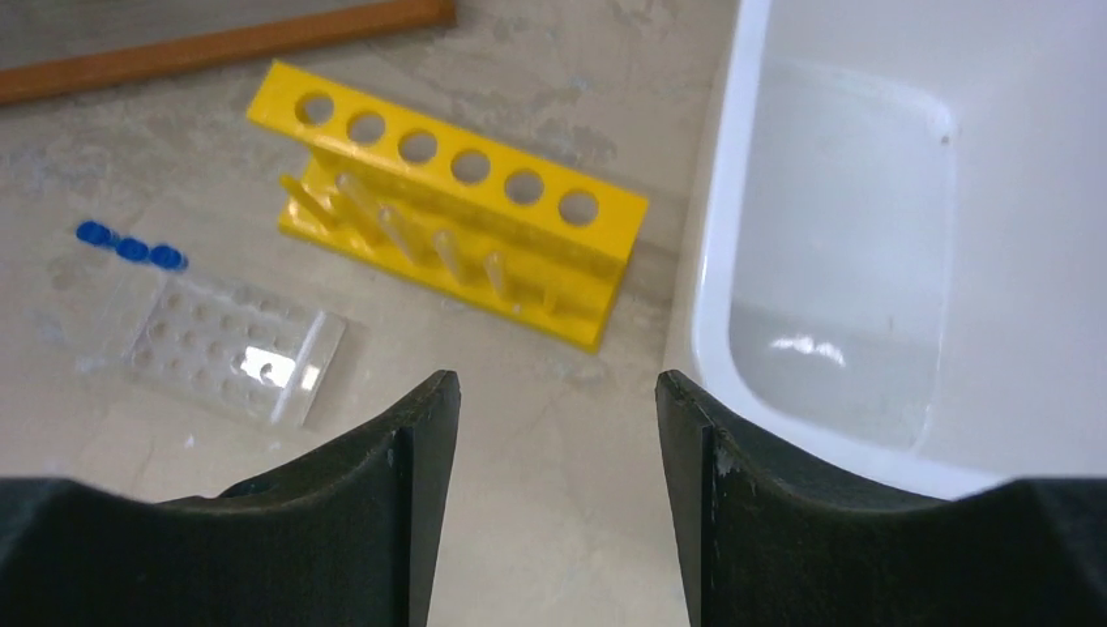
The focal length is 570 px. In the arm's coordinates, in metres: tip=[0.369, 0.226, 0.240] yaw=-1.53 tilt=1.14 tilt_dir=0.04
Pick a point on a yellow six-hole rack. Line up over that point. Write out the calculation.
Yellow six-hole rack: pixel (535, 225)
Spot straight below the gripper: (557, 428)
Offset right in the image ≈ -0.012 m
Offset up in the image ≈ 0.103 m
Image right, in the arm's axes = (cos(yaw), sin(yaw)) = (cos(-1.53), sin(-1.53)) = (0.041, -0.999)
Image up, in the arm's axes = (-sin(yaw), cos(yaw)) = (0.999, 0.041)
Move = offset right × image right + offset up × image up = -0.012 × (0.041, -0.999) + 0.103 × (0.999, 0.041) = (0.102, 0.016) m
Goal = tip + move = (0.369, 0.226) + (0.102, 0.016) = (0.471, 0.242) m
Length of the move = √(0.102² + 0.016²) = 0.103 m
Lined up to begin with (within 0.02 m)? 0.103 ≥ 0.02, so no
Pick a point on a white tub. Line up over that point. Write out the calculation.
White tub: pixel (889, 312)
Spot straight below the gripper: (557, 428)
Offset right in the image ≈ 0.231 m
Offset up in the image ≈ 0.080 m
Image right, in the arm's axes = (cos(yaw), sin(yaw)) = (cos(-1.53), sin(-1.53)) = (0.041, -0.999)
Image up, in the arm's axes = (-sin(yaw), cos(yaw)) = (0.999, 0.041)
Move = offset right × image right + offset up × image up = 0.231 × (0.041, -0.999) + 0.080 × (0.999, 0.041) = (0.089, -0.227) m
Goal = tip + move = (0.369, 0.226) + (0.089, -0.227) = (0.458, -0.001) m
Length of the move = √(0.089² + (-0.227)²) = 0.244 m
Lined up to begin with (within 0.02 m)? 0.244 ≥ 0.02, so no
